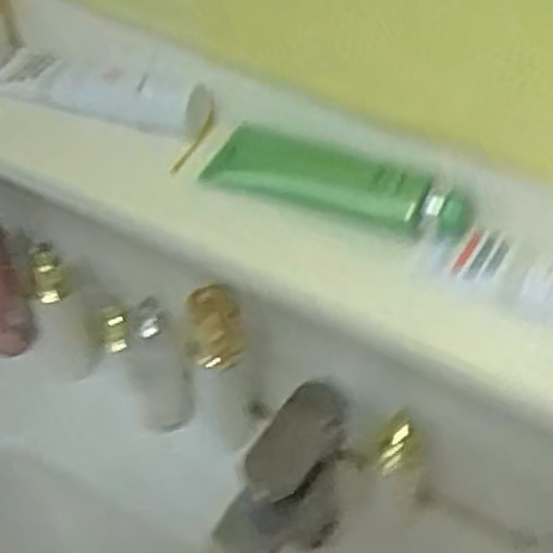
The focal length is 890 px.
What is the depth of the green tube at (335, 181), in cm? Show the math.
Endpoints: (215, 151), (474, 217)
Physical size ≈ 15.5 cm
Apparent size = √((474 - 215)² + (217 - 151)²) = 267 px
Distance = focal length · physical size / apparent size = 890 · 15.5 / 267 = 51.7 cm
